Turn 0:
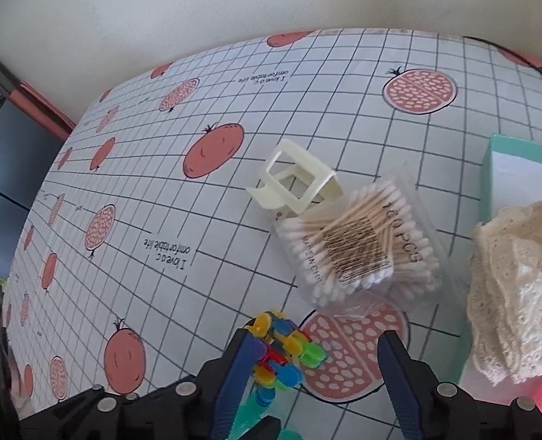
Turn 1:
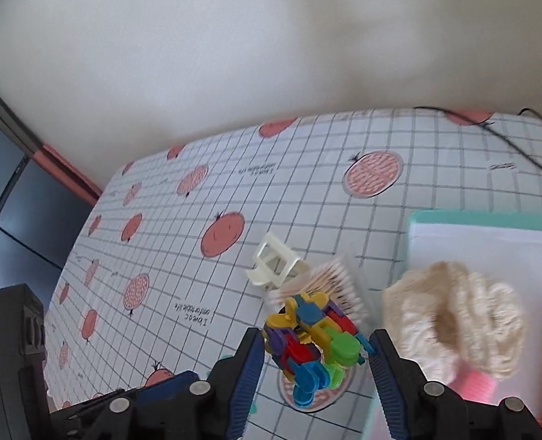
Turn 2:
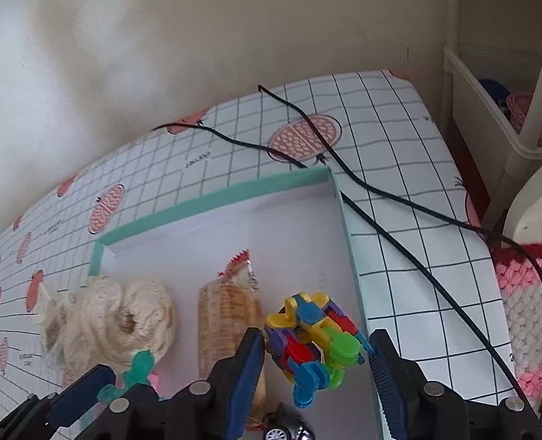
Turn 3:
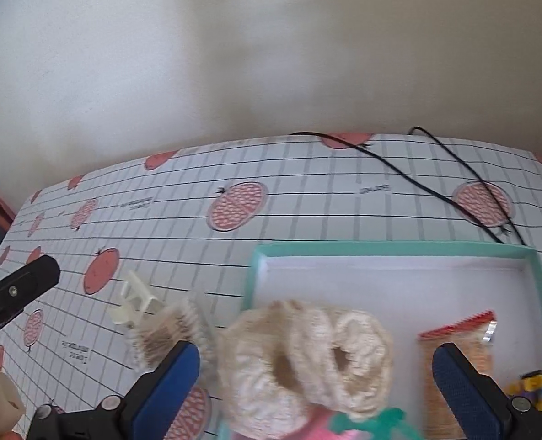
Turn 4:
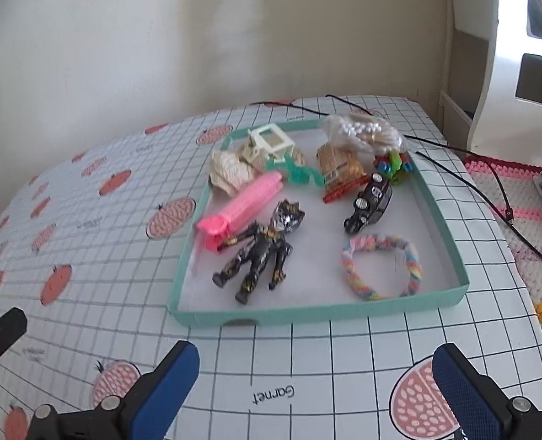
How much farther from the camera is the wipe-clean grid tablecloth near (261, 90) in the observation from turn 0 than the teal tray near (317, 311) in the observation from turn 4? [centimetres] 9.9
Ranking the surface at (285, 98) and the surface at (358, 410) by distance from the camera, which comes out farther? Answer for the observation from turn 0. surface at (285, 98)
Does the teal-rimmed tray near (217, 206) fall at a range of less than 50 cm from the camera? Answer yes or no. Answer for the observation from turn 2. yes
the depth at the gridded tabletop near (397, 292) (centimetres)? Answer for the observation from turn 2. 15.4
